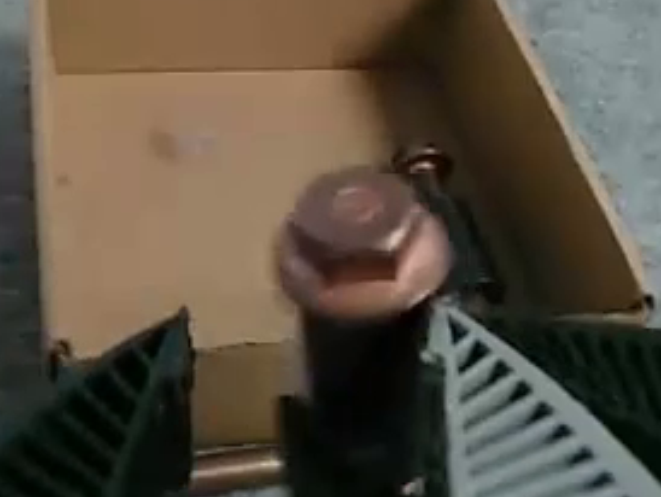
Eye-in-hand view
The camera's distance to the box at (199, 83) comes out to 0.385 m.
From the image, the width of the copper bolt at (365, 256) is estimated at 0.020 m.
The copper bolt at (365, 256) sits 0.125 m from the camera.
